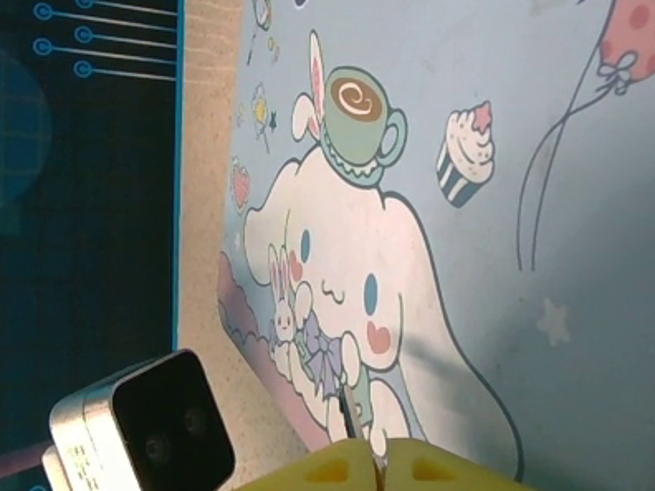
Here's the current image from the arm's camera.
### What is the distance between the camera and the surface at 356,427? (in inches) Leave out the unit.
5.2

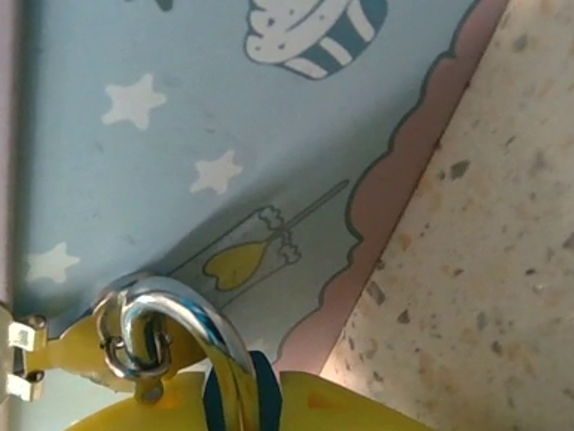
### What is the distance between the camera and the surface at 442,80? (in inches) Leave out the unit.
3.1

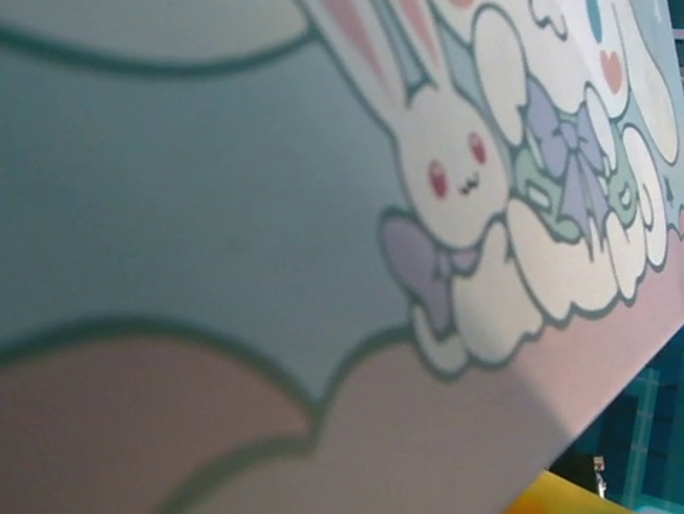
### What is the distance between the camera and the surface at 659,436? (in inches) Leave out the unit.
23.2

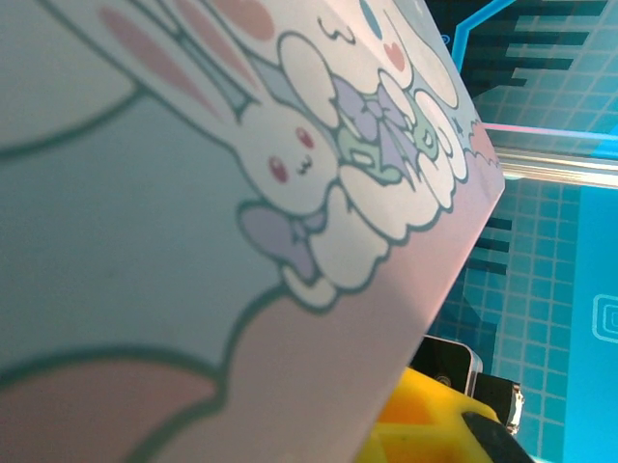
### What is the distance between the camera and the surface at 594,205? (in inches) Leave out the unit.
26.5

